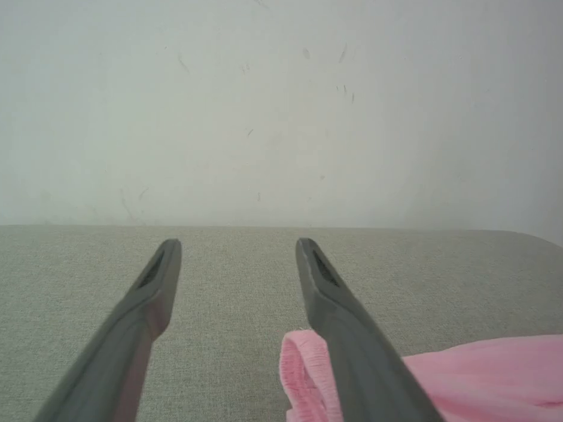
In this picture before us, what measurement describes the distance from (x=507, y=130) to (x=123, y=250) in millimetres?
748

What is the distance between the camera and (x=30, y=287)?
0.880ft

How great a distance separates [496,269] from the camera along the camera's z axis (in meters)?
0.425

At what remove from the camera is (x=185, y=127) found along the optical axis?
507 millimetres

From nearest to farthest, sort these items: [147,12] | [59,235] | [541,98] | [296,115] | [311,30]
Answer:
[59,235] → [147,12] → [311,30] → [296,115] → [541,98]

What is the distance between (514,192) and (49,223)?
1.010 metres

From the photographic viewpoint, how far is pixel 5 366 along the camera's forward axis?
0.192 meters

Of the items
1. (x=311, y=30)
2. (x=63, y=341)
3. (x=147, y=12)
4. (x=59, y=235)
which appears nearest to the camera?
(x=63, y=341)

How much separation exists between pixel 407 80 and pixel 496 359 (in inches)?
18.31

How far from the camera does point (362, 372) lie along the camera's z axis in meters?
0.063

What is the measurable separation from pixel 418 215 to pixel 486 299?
35.7 centimetres

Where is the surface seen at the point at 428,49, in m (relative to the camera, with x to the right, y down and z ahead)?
(0.252, -0.278, 0.534)

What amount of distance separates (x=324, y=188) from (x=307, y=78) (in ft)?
0.688

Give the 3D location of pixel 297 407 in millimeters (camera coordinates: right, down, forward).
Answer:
(11, 136, 197)

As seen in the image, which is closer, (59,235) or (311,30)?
(59,235)

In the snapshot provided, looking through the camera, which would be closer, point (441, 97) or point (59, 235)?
point (59, 235)

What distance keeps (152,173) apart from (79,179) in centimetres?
13.6

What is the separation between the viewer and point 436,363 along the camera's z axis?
9.88 inches

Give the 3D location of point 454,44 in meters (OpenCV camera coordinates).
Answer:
(0.299, -0.289, 0.539)

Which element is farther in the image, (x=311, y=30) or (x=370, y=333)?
(x=311, y=30)

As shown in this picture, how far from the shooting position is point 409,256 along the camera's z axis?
0.423 m

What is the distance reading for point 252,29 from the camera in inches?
18.25

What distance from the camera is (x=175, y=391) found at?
0.200 meters
